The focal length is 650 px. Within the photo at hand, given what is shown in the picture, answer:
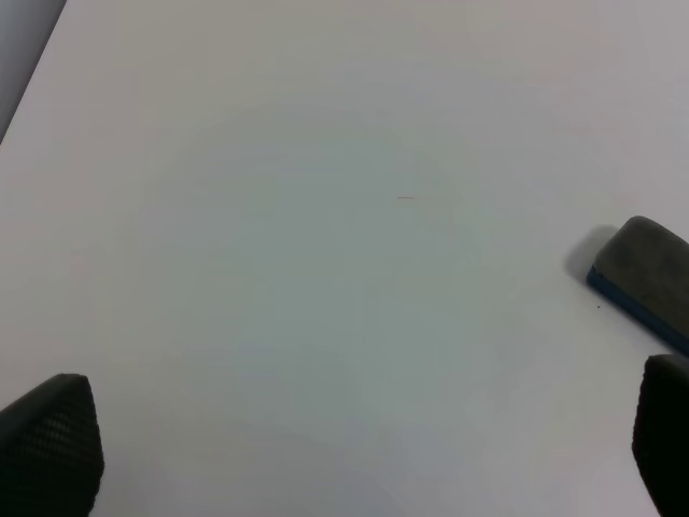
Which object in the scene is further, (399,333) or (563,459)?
(399,333)

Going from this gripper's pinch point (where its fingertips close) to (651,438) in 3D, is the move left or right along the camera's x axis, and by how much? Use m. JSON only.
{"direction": "right", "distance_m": 0.049}

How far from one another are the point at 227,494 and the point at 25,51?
1.346ft

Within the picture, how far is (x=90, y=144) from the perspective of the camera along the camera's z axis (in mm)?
476

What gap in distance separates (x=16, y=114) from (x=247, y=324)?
0.253 metres

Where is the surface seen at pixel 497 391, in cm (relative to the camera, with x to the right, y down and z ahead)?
(8.7, 7.6, 38.2)

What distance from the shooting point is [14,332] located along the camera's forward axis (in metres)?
0.396

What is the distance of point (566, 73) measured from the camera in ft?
1.723

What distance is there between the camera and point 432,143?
1.585 ft

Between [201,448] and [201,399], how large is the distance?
0.092ft

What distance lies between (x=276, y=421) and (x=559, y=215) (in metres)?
0.235

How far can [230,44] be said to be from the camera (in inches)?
21.12

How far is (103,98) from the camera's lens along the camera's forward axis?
0.501m

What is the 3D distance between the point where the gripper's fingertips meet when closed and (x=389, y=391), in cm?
26.6

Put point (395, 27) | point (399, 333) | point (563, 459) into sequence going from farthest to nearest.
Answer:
point (395, 27), point (399, 333), point (563, 459)

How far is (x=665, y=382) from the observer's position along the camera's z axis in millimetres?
110

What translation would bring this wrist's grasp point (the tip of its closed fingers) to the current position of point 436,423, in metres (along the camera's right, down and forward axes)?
(0.046, 0.065, 0.251)

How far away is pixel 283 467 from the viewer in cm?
35.7

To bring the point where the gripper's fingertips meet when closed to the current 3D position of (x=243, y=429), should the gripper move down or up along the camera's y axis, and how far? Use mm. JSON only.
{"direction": "down", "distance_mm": 67}

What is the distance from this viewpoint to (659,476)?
0.113 m

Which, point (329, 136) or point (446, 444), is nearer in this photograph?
point (446, 444)

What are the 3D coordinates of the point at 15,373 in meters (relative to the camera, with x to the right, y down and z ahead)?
(-0.192, 0.065, 0.382)

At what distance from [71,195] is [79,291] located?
0.255 feet

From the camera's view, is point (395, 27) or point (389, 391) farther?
point (395, 27)

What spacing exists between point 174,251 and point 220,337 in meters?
0.071

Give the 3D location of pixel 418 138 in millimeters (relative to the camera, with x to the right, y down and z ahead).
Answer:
(52, -90, 486)

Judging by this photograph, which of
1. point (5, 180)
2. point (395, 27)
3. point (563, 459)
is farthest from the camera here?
point (395, 27)
